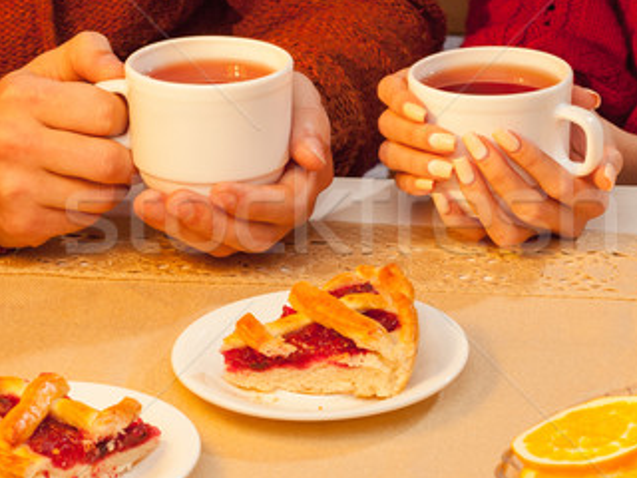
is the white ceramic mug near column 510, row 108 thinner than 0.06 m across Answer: no
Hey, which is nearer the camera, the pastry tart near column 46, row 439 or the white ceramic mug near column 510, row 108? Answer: the pastry tart
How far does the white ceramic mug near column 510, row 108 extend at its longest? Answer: about 0.130 m
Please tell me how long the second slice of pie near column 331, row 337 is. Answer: about 0.110 m
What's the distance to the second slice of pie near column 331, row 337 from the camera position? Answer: about 1.131 m
